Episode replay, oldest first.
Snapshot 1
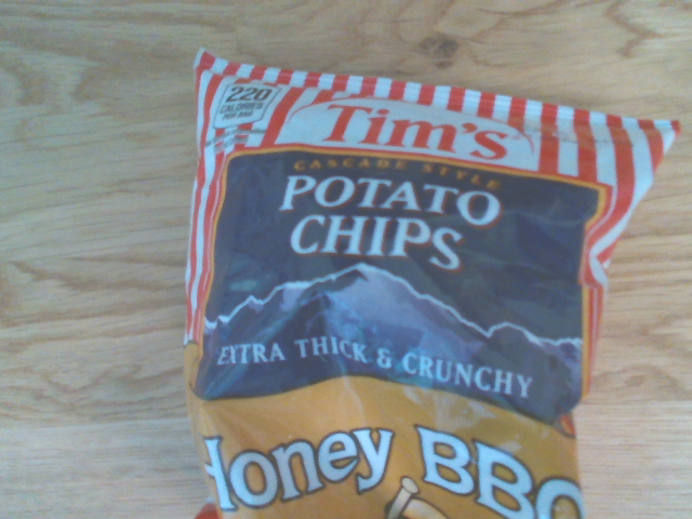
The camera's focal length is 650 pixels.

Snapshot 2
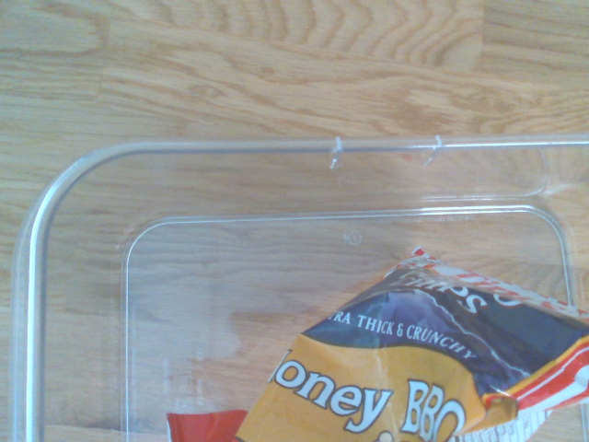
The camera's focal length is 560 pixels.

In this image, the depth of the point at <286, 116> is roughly 29.9 centimeters.
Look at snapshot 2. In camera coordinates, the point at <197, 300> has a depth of 27.8 centimeters.
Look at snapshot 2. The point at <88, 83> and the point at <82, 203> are 6.3 centimeters apart.
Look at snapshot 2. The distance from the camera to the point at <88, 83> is 28.8 centimeters.
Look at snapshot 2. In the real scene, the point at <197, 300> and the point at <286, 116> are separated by 10.8 centimeters, point to point.
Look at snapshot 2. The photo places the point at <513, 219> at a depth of 30.7 centimeters.
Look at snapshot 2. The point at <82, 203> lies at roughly 27.9 centimeters from the camera.
